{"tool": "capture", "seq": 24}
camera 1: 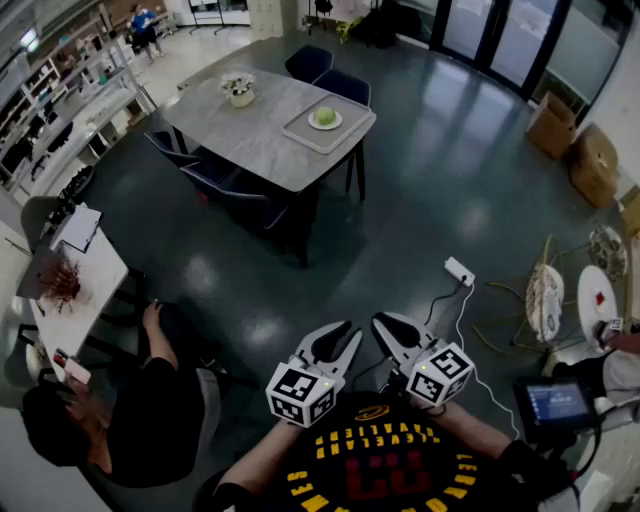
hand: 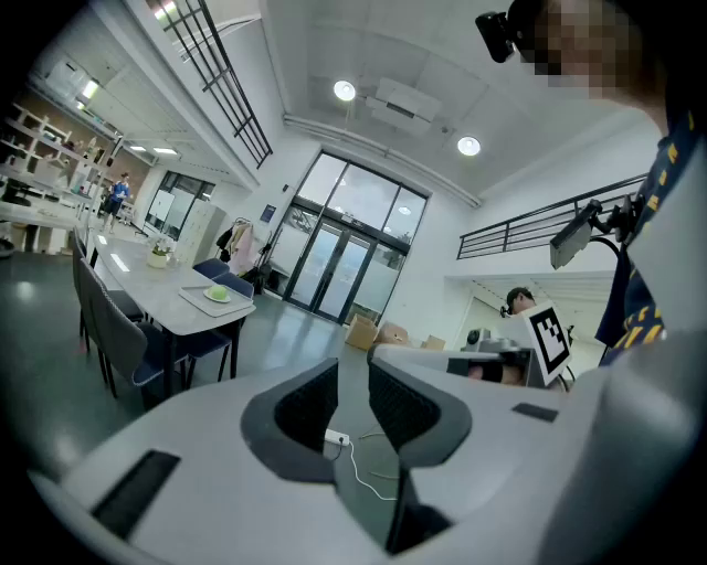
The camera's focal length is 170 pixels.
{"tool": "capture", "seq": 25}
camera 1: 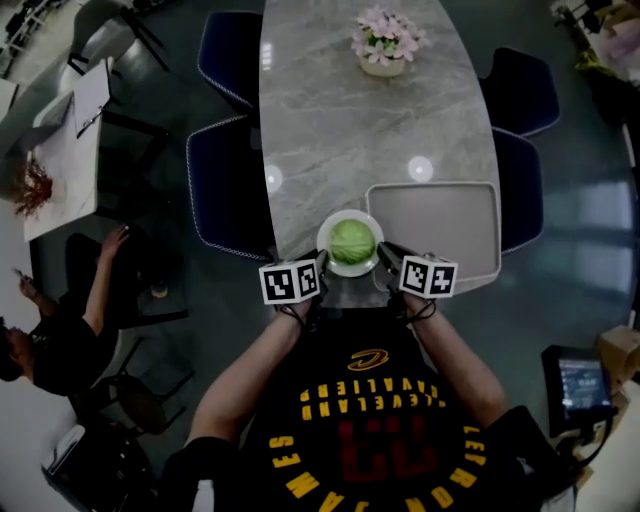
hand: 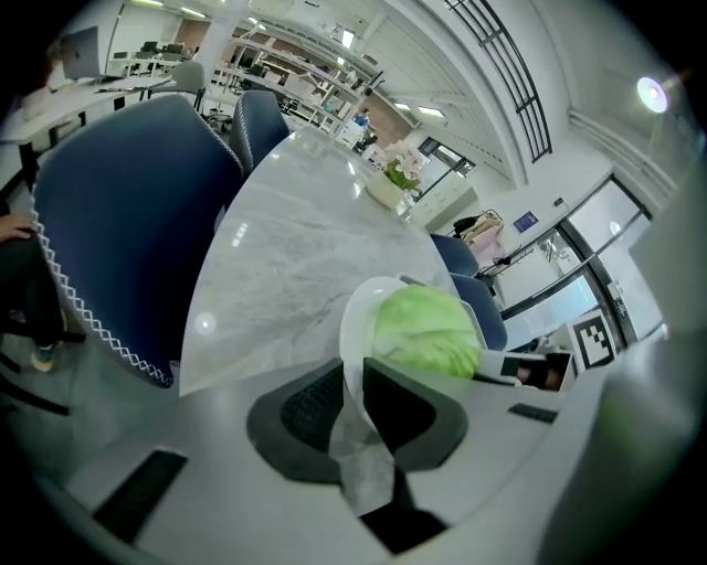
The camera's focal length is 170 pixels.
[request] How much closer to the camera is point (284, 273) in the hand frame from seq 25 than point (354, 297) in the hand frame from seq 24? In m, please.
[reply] 4.0 m
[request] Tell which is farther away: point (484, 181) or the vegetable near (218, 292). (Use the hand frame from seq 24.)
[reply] Point (484, 181)
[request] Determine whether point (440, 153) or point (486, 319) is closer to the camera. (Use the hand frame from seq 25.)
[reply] Point (486, 319)
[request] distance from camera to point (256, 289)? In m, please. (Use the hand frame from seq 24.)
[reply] 3.5 m
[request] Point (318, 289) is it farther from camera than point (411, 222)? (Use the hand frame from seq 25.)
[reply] No
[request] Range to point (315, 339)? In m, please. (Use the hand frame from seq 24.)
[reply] 2.8 m
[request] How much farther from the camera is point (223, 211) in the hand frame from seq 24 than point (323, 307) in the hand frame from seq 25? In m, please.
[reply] 3.3 m
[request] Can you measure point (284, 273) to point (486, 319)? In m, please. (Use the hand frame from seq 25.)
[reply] 0.7 m
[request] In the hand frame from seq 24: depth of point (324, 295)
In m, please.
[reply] 4.2 m
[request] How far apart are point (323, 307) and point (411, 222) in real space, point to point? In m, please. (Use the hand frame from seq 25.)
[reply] 0.6 m
